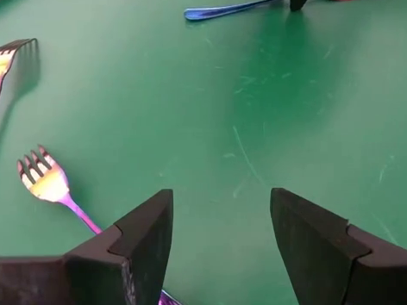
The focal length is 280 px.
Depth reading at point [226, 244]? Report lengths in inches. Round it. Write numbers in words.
Seven inches.

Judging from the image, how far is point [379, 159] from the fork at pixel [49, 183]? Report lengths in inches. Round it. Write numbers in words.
Nine inches.

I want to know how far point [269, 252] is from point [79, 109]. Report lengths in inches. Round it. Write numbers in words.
Seven inches.

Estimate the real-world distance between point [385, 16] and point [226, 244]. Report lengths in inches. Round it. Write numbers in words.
Ten inches.

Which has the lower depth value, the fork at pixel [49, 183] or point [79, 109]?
The fork at pixel [49, 183].

